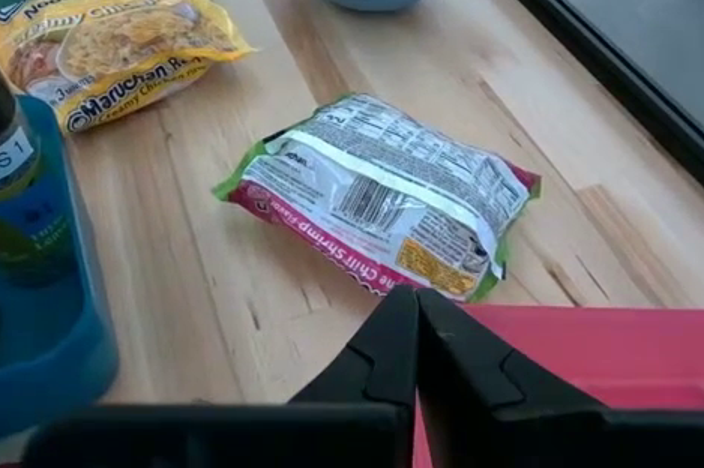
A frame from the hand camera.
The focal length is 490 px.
What's the distance from my viewpoint to the packet seen at (403, 200) in m? Roughly is fine.
0.24
Give an estimate of the overall length of the packet seen at (403, 200). Give it in m. Roughly is fine.
0.14
